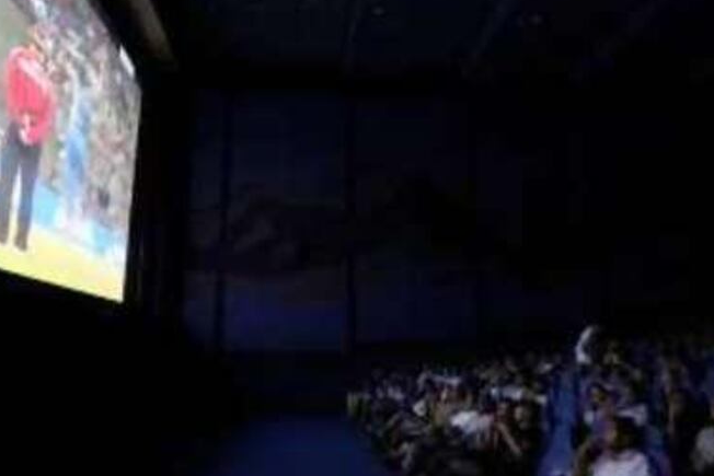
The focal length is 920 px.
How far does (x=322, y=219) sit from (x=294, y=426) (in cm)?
339

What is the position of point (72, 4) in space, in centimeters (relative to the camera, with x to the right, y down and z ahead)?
(-208, -170, 676)

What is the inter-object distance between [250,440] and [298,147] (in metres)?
5.37

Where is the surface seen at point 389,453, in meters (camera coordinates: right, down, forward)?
(0.27, 1.81, 7.70)

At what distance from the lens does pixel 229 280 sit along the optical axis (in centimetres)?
1353

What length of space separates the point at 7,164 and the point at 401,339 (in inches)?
361

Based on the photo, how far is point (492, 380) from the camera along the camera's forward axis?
8.82m

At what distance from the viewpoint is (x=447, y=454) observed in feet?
19.6

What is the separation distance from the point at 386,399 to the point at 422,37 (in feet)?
17.0

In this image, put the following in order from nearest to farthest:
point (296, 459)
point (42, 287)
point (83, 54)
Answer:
point (42, 287)
point (83, 54)
point (296, 459)

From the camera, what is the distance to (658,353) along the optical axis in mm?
8895

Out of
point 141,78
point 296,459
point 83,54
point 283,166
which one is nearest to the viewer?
point 83,54

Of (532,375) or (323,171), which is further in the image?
(323,171)

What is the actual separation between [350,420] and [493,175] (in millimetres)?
4314

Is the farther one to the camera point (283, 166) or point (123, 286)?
point (283, 166)

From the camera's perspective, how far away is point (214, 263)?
1357cm

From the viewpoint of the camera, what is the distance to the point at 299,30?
12.3m

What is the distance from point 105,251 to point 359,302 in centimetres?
604

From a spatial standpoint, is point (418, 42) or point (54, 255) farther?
point (418, 42)

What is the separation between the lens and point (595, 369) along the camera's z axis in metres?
7.68

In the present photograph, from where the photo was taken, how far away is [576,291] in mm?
13623

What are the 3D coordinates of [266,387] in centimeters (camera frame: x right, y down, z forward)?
(-132, 218, 1335)

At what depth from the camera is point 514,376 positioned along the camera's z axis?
27.8 ft
